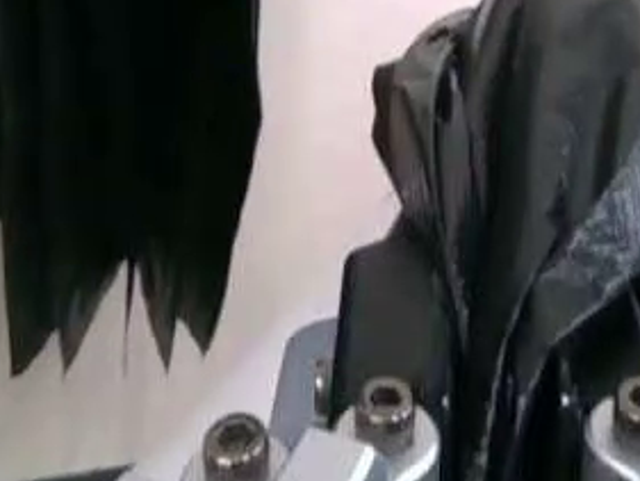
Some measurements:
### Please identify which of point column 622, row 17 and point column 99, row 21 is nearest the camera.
point column 622, row 17

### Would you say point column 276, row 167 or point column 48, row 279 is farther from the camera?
point column 276, row 167

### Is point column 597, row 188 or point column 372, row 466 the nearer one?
point column 372, row 466

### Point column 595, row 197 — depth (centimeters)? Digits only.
9.8

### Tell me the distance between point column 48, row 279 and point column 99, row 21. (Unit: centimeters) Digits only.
9.6

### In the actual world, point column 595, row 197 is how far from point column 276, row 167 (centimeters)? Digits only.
41.9

